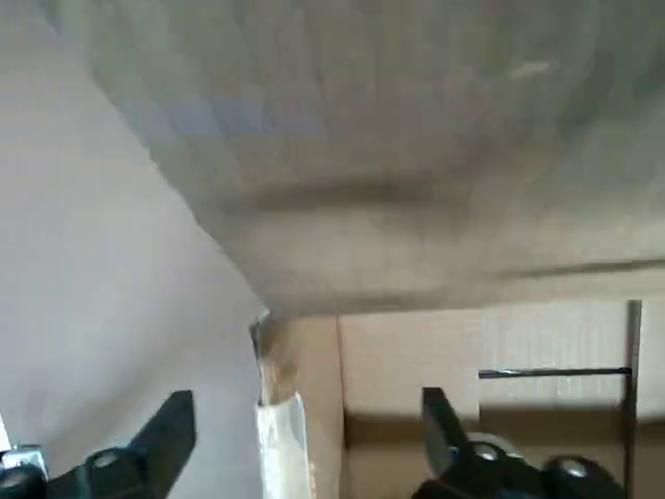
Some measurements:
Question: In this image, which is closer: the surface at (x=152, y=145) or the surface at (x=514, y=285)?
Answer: surface at (x=152, y=145)

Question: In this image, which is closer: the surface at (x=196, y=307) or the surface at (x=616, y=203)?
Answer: surface at (x=616, y=203)

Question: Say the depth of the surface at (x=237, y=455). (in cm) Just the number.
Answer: 36.4

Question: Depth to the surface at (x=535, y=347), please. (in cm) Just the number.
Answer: 32.4

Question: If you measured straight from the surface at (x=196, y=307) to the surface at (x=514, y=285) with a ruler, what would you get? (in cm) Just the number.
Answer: 28.2

